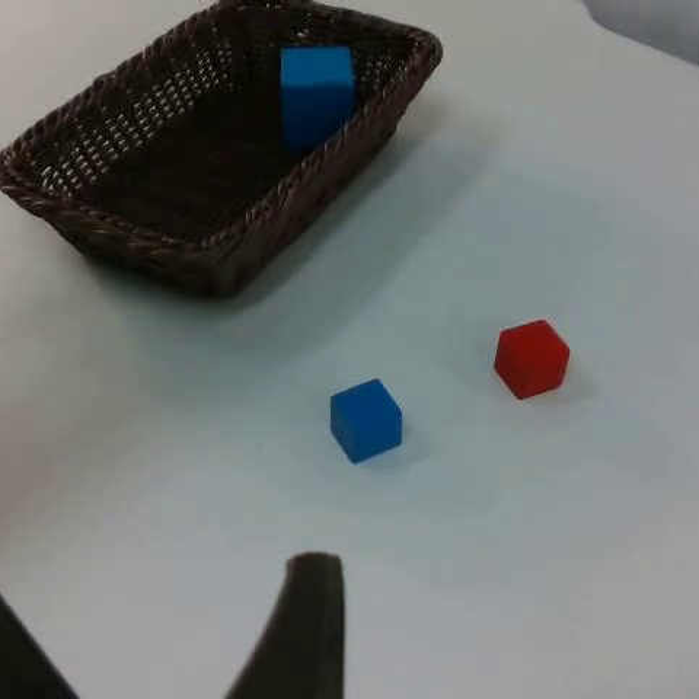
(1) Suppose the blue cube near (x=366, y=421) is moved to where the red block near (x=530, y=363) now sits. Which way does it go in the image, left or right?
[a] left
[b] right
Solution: b
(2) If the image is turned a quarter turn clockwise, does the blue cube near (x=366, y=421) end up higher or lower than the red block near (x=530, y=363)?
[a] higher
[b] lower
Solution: a
